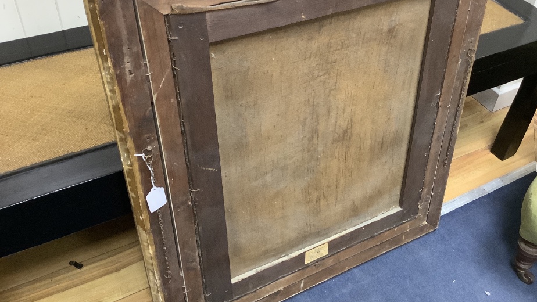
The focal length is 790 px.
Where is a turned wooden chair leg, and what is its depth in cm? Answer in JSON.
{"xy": [526, 259], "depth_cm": 215.2}
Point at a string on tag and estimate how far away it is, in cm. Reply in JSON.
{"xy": [148, 162], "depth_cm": 164.8}
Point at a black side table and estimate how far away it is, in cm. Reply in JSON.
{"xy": [517, 63], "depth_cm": 219.8}
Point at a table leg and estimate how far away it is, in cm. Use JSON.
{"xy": [519, 116], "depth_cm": 244.1}
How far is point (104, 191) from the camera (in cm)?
185.8
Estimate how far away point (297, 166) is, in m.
1.868
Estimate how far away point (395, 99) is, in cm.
189.1
